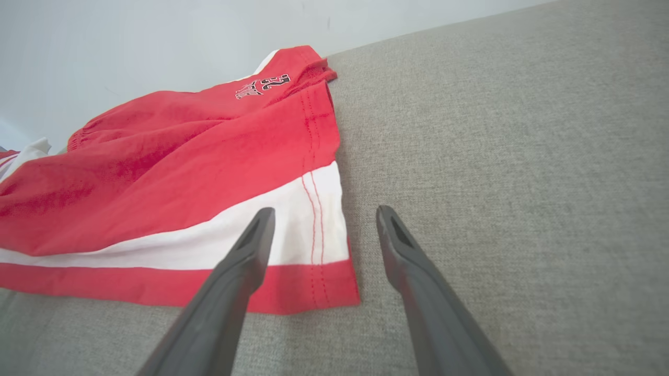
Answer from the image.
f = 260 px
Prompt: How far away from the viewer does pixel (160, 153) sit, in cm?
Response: 21.4 centimetres

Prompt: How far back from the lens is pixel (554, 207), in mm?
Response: 107 millimetres

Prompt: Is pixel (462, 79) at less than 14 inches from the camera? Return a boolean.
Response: True

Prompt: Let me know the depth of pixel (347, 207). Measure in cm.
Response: 13.9 centimetres

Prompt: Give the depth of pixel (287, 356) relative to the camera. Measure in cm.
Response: 10.6 centimetres

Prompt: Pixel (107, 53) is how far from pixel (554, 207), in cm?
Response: 80.8 centimetres

